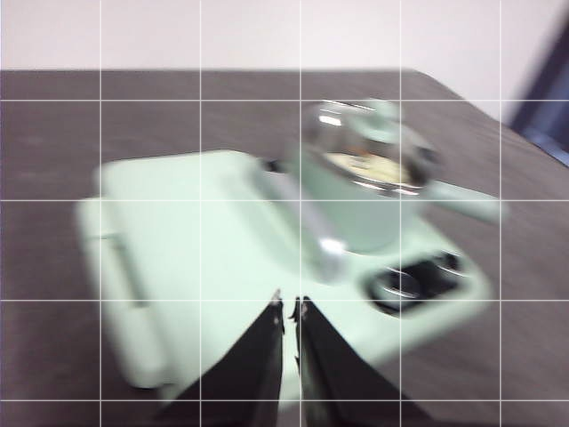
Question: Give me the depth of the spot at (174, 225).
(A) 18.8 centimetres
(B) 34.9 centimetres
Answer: (B) 34.9 centimetres

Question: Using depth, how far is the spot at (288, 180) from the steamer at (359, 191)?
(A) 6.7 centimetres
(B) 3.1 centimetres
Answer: (A) 6.7 centimetres

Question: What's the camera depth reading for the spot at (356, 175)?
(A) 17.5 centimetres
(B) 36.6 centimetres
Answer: (B) 36.6 centimetres

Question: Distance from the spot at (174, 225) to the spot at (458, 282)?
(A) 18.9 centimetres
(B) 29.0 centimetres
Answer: (B) 29.0 centimetres

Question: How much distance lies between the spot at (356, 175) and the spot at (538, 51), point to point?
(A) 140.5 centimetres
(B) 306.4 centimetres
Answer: (A) 140.5 centimetres

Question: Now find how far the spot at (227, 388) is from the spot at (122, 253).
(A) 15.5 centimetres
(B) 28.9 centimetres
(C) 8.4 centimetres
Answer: (B) 28.9 centimetres

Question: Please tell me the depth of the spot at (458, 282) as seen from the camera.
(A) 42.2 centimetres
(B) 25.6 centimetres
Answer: (A) 42.2 centimetres

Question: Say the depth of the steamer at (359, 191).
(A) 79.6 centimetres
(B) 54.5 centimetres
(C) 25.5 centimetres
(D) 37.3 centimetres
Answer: (D) 37.3 centimetres

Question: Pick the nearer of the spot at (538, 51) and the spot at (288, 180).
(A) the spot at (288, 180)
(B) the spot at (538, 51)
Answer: (A) the spot at (288, 180)

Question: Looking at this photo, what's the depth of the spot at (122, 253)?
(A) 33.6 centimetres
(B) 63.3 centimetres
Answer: (A) 33.6 centimetres

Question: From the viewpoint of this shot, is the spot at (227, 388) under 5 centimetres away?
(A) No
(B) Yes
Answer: (A) No

